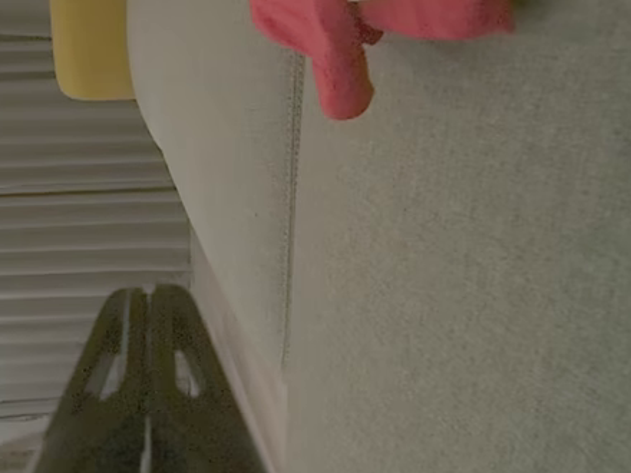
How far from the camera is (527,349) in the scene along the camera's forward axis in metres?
0.203

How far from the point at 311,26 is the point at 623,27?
84 millimetres

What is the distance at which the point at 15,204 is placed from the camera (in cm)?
360.6

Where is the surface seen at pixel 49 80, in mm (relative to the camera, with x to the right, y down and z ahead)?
(-1352, -811, 3459)

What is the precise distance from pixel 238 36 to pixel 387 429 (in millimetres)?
455

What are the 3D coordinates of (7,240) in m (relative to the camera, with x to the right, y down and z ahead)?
(-1.682, 0.016, 3.658)

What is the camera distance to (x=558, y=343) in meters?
0.192

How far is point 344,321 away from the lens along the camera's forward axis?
1.065 feet

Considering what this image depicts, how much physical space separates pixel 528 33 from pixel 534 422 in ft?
0.329

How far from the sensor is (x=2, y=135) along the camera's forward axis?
3471mm

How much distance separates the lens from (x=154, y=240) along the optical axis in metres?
3.918

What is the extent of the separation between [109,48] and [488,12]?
8.901 ft

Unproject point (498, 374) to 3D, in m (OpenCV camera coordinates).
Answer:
(0.050, 0.039, 0.215)

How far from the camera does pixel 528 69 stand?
198 mm

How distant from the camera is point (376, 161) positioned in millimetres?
290

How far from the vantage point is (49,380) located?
3.947 metres

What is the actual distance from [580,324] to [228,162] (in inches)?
21.96

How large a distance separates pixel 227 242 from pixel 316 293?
380mm
